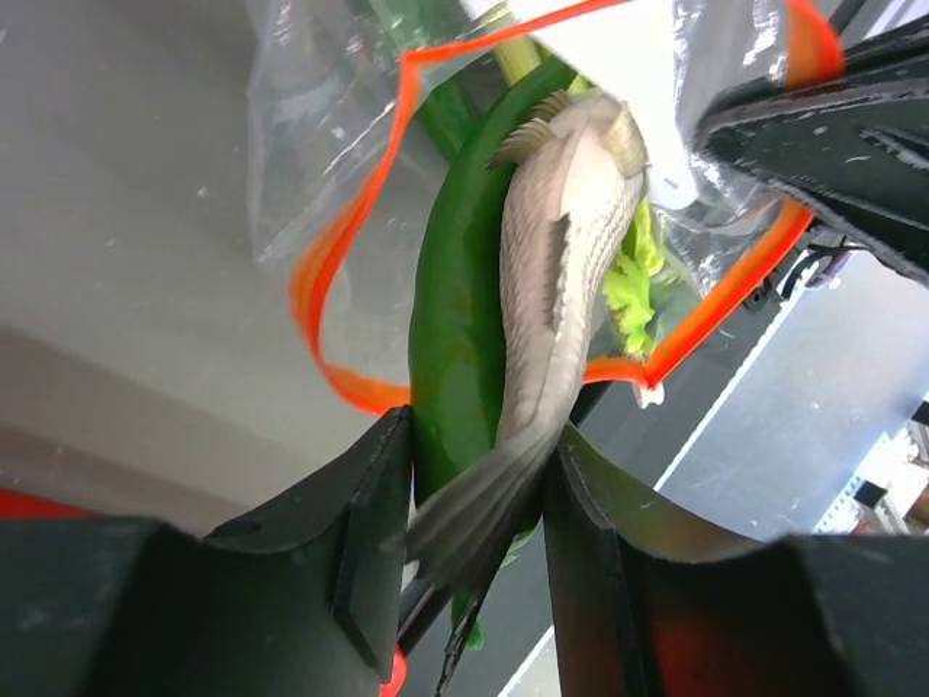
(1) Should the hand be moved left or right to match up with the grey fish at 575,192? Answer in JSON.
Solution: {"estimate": "right"}
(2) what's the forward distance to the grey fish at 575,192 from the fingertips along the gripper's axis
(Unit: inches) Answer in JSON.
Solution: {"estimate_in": 1}
